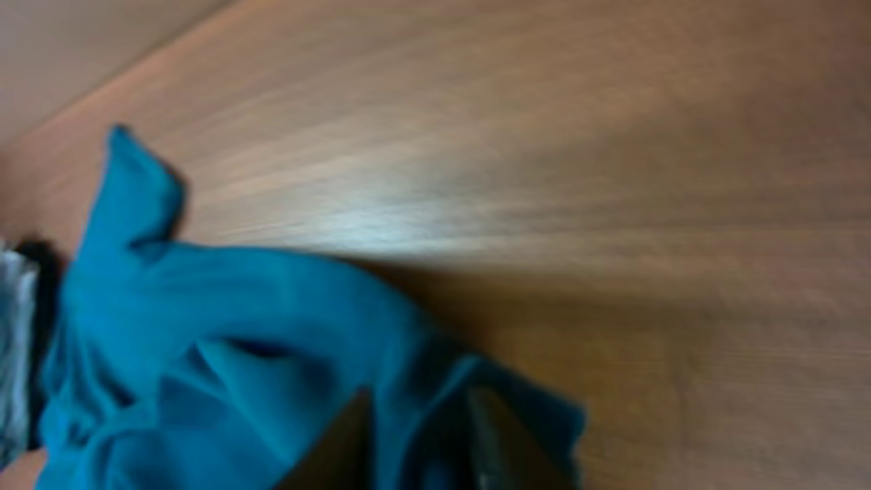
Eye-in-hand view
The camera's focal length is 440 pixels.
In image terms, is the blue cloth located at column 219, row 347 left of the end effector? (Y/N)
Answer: Y
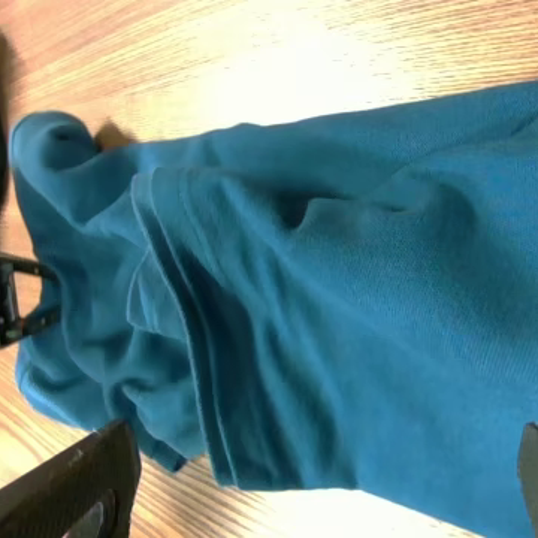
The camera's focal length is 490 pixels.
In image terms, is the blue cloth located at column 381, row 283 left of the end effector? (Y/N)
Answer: N
